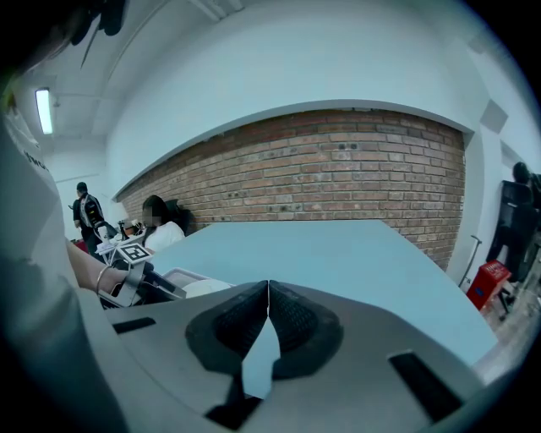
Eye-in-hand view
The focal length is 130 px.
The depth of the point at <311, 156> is 70.8 cm.
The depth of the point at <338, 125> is 60.8 cm.
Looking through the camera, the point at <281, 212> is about 85.2 cm away.
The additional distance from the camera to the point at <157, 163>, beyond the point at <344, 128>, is 41.7 cm.
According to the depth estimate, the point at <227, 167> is 88.5 cm from the camera.
